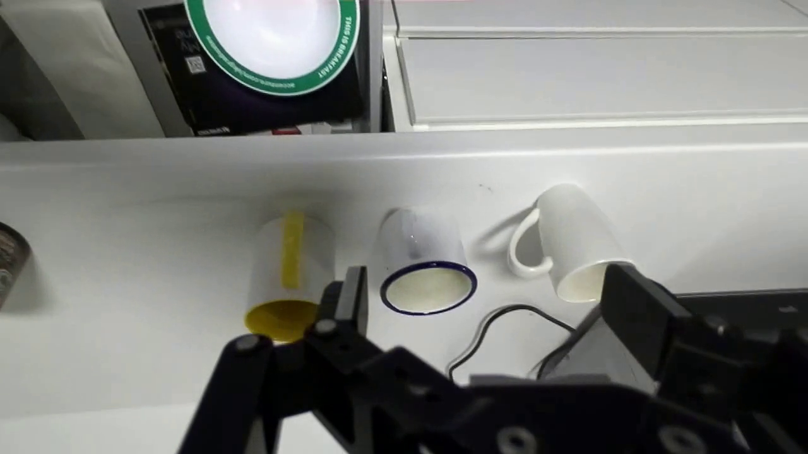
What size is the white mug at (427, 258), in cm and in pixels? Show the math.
True span ~ 10.7 cm
Edges: (427, 209), (429, 314)
Apparent span = sqrt((429 - 427)**2 + (314 - 209)**2) = 105 px
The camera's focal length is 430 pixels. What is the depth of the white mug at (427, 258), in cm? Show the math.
Depth = focal length * true span / apparent span = 430 * 10.7 / 105 = 43.8 cm
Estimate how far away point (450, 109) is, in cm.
45.0
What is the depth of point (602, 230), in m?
0.384
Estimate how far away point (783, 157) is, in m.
0.436
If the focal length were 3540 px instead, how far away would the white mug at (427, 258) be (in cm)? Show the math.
Depth = focal length * true span / apparent span = 3540 * 10.7 / 105 = 360.7 cm
